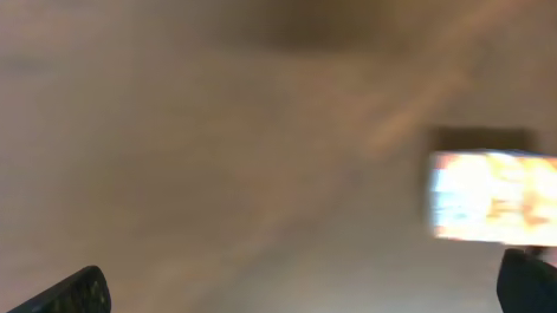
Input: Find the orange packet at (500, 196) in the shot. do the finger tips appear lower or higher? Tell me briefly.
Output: In the shot, the finger tips appear lower than the orange packet at (500, 196).
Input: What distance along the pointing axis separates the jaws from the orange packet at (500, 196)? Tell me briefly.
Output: 5.0 inches from the fingertips.
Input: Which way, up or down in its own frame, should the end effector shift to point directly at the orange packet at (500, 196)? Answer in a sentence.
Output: It's down.
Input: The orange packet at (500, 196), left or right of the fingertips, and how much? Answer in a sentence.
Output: It's 4.9 inches right.
